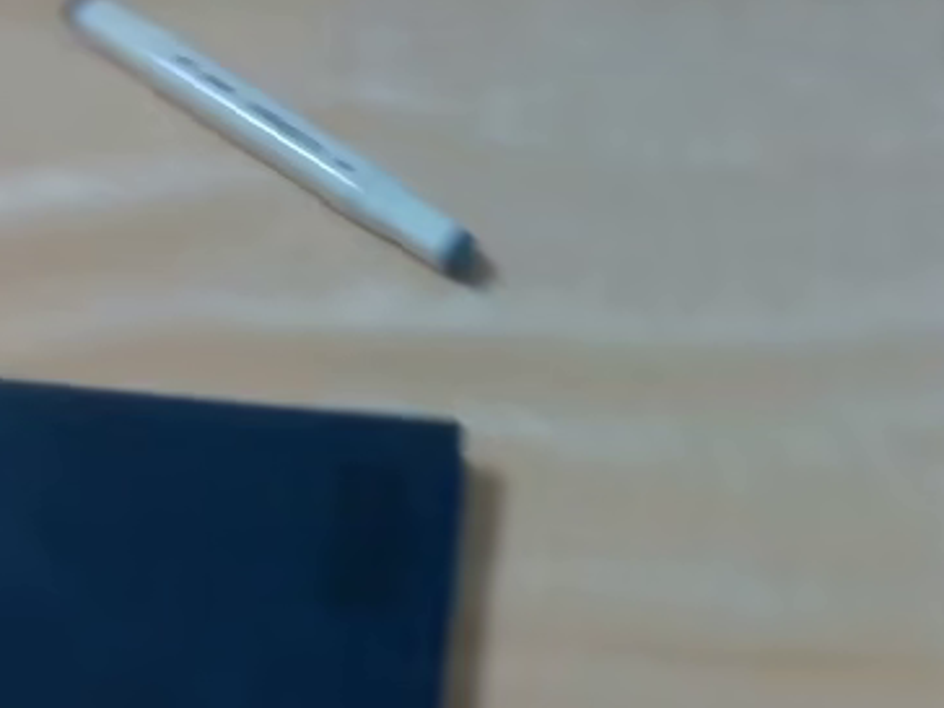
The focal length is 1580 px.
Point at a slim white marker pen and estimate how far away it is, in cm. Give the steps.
Pixel: (200, 86)
Opposite edges: (71, 1), (476, 266)
Size in pixels = √((476 - 71)² + (266 - 1)²) = 484 px
Real size ≈ 15.9 cm
Depth = focal length × real size / size in pixels = 1580 × 15.9 / 484 = 51.9 cm
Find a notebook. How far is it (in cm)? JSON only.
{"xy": [185, 602], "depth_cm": 40.3}
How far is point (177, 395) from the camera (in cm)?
44.8
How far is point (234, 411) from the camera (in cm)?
42.7
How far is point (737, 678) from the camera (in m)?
0.421
